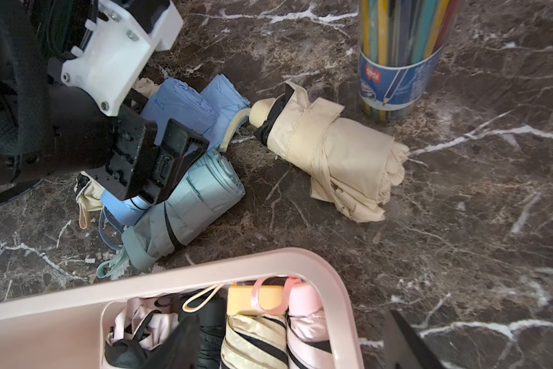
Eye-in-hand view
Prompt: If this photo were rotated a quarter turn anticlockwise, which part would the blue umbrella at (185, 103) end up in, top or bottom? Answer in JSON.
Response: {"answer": "bottom"}

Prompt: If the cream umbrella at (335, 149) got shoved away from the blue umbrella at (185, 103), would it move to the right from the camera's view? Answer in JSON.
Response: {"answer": "yes"}

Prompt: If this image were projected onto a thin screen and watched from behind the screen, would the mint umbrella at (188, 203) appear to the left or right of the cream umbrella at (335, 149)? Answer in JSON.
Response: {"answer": "right"}

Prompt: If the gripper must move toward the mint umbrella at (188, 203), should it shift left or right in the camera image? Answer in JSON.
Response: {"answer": "left"}

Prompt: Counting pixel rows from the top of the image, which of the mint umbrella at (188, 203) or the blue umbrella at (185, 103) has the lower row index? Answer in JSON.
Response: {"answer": "the blue umbrella"}

